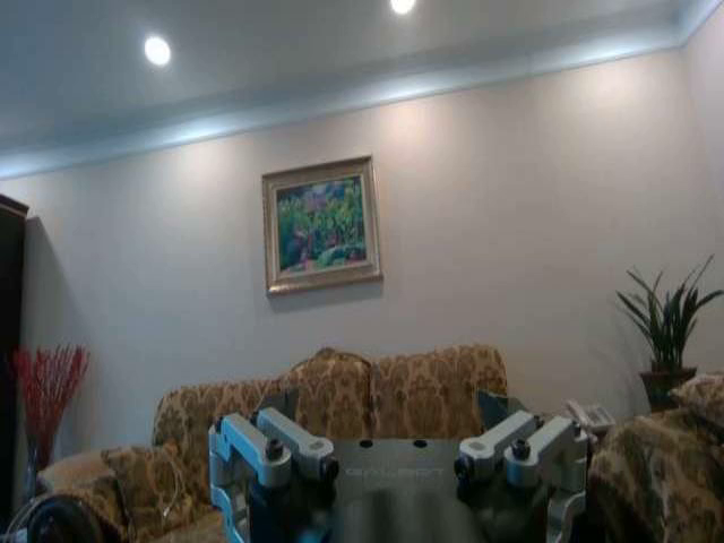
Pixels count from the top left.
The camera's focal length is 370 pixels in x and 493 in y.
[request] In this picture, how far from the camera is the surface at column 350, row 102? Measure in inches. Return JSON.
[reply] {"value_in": 105.1}
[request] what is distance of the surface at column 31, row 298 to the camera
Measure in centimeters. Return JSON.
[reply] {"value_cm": 264.1}
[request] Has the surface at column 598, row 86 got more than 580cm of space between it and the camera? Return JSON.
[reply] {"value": false}
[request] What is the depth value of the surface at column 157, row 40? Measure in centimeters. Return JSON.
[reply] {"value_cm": 224.2}
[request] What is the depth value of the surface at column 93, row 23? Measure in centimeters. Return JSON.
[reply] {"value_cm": 211.6}
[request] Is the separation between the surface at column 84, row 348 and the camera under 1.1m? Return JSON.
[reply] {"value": false}
